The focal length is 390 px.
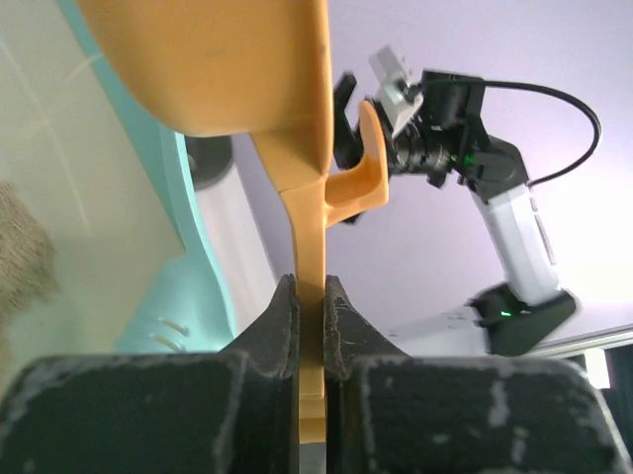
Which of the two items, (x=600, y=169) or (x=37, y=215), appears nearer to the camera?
(x=37, y=215)

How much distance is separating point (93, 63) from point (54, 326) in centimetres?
17.5

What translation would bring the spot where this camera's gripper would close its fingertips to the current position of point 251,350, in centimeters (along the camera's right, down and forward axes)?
(-1.3, 0.6, -6.5)

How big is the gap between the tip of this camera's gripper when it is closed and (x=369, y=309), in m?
0.82

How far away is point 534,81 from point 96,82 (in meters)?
0.83

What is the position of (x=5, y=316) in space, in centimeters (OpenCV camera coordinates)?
(-18.6, 4.7, 22.6)

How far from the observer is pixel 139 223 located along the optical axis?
26.7 cm

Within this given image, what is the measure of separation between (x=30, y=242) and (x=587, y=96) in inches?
37.91

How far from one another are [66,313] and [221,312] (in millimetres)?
118

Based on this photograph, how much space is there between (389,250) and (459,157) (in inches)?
18.15

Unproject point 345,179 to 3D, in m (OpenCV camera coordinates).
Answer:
(0.007, -0.017, 0.110)

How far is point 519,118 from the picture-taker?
0.81 m

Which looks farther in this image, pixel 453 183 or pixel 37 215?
pixel 453 183

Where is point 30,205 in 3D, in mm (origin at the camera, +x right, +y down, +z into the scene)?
(-201, -22, 265)

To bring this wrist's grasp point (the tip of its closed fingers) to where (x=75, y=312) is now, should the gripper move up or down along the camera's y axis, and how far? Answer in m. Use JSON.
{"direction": "down", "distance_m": 0.037}

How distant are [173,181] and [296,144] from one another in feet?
0.57

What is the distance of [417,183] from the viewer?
858mm

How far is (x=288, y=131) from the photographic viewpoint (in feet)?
0.27

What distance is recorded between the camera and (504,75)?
78.5 cm

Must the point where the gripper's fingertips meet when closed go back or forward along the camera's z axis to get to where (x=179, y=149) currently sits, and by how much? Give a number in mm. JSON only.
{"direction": "forward", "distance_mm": 80}

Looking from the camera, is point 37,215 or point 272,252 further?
point 272,252

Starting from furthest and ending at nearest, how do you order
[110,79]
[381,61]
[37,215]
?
1. [381,61]
2. [37,215]
3. [110,79]

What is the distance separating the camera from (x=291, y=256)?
912 mm

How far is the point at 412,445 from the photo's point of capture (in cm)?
3.6

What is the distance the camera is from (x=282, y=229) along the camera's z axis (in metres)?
0.90

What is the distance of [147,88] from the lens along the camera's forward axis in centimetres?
7.1

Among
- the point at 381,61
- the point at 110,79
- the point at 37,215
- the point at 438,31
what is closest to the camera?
the point at 110,79
